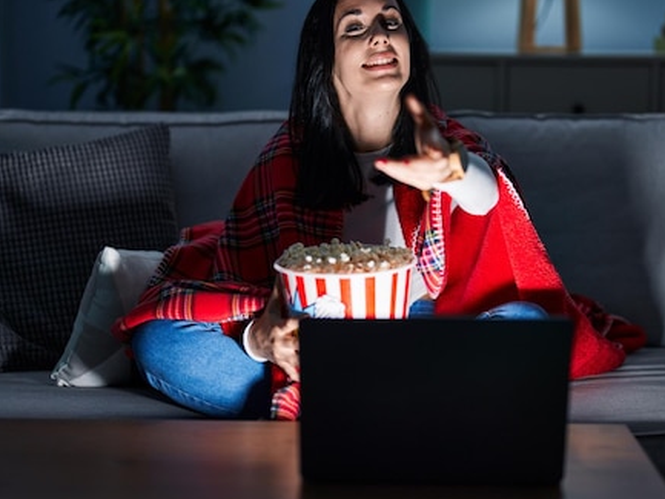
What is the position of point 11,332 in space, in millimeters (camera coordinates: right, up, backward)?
(-554, -143, -2069)

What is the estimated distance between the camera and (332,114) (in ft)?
6.16

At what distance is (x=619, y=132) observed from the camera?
7.42ft

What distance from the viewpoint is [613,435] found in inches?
54.9

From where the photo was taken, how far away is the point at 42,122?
2.37 meters

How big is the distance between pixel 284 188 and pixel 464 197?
1.40ft

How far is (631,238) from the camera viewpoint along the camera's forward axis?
2.19 m

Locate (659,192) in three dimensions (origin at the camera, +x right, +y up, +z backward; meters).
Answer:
(0.61, 0.11, -2.20)

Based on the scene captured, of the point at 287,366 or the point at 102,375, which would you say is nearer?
the point at 287,366

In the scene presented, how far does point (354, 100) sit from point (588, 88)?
7.06 ft

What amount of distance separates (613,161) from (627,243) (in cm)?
16

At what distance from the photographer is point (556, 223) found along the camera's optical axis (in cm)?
221

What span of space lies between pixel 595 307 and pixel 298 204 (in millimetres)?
593

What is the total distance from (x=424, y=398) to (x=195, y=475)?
26 centimetres

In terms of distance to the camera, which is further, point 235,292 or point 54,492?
point 235,292

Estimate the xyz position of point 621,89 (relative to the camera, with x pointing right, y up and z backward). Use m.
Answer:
(0.93, 0.52, -3.82)

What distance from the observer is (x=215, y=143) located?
7.58 ft

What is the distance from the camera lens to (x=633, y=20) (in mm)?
4248

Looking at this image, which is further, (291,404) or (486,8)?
(486,8)

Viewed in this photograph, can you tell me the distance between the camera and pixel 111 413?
1812mm

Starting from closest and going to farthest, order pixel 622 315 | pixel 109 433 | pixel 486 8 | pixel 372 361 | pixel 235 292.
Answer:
pixel 372 361
pixel 109 433
pixel 235 292
pixel 622 315
pixel 486 8

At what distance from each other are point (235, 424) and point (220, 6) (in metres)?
2.83

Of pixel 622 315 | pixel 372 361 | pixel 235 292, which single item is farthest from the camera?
pixel 622 315
